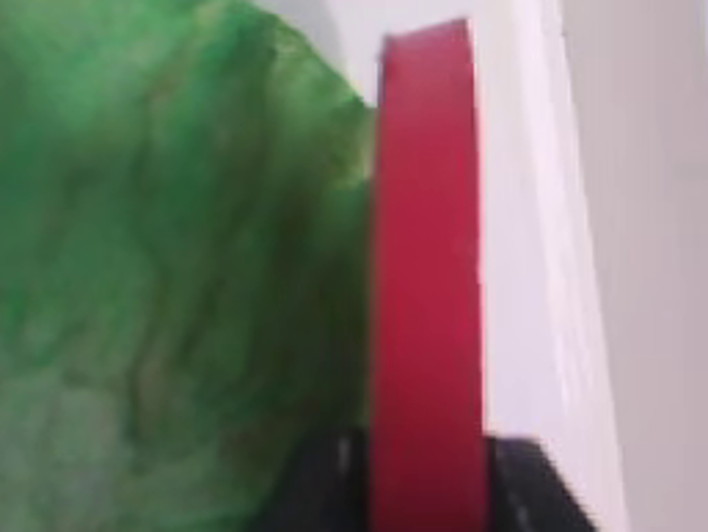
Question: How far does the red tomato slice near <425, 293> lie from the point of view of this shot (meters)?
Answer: I'd say 0.104 meters.

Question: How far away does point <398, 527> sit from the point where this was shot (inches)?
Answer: 4.0 inches or so.

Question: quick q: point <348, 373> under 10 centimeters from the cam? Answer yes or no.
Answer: no

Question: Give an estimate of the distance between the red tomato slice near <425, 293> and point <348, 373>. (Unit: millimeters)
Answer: About 62 millimeters apart.

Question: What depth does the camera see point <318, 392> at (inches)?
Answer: It's about 6.5 inches away.

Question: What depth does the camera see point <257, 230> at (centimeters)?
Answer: I'd estimate 15.5 centimeters.

